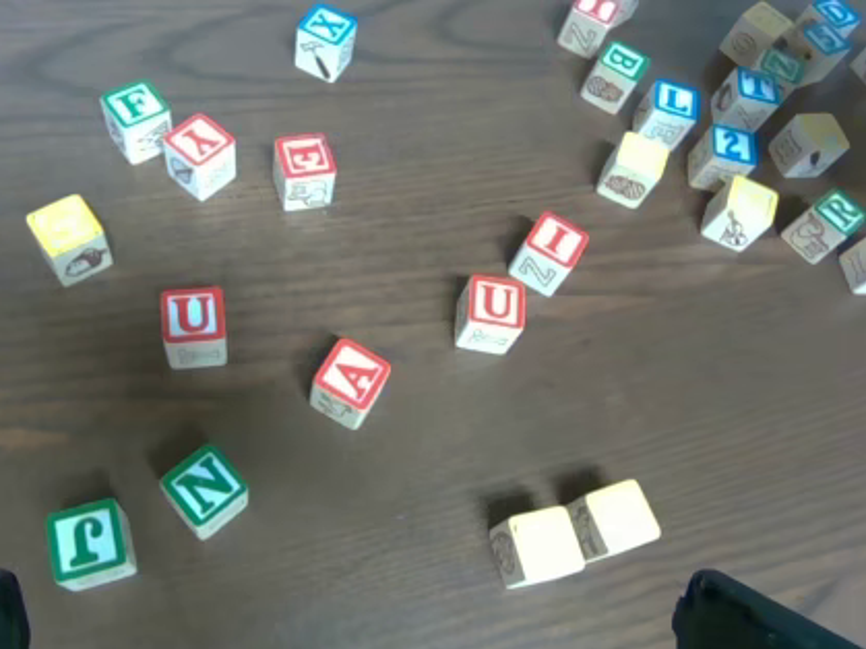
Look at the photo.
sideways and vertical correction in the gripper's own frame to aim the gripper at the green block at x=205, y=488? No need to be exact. Left: 0.06 m, down: 0.11 m
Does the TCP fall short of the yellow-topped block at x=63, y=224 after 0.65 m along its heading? No
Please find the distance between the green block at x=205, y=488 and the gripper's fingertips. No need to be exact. 0.21 m
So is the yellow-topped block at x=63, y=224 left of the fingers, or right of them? Left
